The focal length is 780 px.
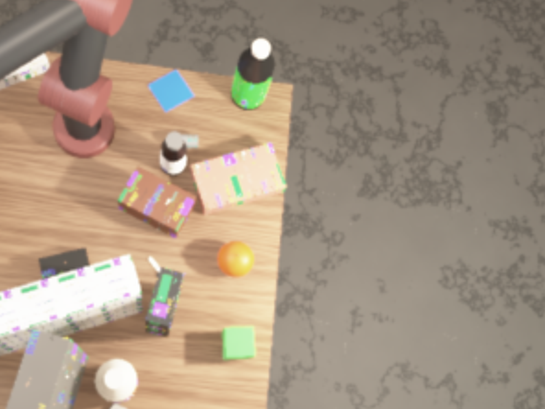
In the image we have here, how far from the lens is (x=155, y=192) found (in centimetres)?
140.6

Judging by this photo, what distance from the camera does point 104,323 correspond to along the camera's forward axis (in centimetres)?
139.1

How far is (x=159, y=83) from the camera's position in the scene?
1528 millimetres

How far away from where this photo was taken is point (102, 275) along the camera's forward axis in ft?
3.98

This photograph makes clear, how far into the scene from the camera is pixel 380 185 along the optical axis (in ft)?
7.47

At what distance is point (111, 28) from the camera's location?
1.16m

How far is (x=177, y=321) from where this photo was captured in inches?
55.68

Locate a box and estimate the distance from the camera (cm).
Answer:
(157, 201), 140.2 cm
